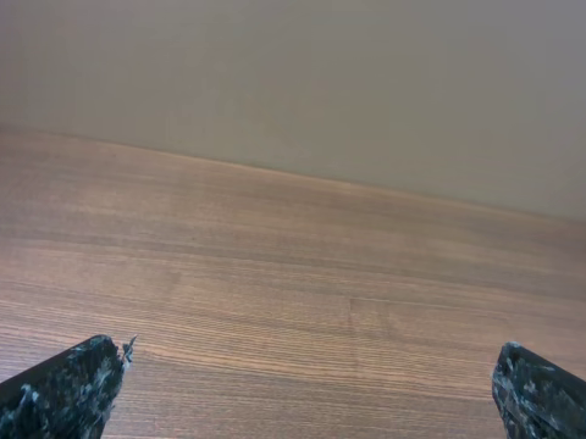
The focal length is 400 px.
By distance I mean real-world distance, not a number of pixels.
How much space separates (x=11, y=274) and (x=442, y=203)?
558mm

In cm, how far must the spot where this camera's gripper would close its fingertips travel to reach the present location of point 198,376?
21.7

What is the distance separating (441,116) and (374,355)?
15.57 inches

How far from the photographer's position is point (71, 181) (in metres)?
0.490

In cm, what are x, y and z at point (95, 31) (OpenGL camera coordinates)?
(-26.2, 25.1, -53.5)

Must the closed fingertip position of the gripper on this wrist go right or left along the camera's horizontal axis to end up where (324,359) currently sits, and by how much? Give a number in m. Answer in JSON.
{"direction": "right", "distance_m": 0.021}

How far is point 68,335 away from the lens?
0.297 m

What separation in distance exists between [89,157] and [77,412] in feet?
1.760

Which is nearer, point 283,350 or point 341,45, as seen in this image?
point 283,350

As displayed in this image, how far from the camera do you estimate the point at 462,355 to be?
342 millimetres

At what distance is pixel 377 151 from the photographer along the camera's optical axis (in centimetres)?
60.9

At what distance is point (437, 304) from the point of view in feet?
1.311

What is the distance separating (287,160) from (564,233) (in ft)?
1.490

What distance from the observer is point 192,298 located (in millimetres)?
351

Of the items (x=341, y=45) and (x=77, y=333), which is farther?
(x=341, y=45)

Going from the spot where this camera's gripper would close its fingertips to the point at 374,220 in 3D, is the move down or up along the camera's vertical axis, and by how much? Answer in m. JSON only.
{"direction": "up", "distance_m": 0.033}

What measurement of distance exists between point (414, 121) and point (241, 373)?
0.447m

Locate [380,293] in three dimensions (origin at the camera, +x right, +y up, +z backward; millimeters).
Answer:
(89, -75, -400)

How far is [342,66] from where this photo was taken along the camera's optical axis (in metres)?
0.547

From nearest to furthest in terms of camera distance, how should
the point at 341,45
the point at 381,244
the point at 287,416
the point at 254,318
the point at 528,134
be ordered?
the point at 287,416
the point at 254,318
the point at 381,244
the point at 341,45
the point at 528,134

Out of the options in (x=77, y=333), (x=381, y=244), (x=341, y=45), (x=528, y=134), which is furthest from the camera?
(x=528, y=134)

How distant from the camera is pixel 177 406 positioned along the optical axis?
0.862 feet

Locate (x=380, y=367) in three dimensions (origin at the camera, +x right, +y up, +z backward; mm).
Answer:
(71, -120, -317)

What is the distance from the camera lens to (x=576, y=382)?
2.75 inches

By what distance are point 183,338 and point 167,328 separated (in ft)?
0.054

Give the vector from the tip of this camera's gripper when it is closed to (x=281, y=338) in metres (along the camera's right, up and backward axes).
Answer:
(-0.013, -0.064, -0.233)

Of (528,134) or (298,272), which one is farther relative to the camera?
(528,134)
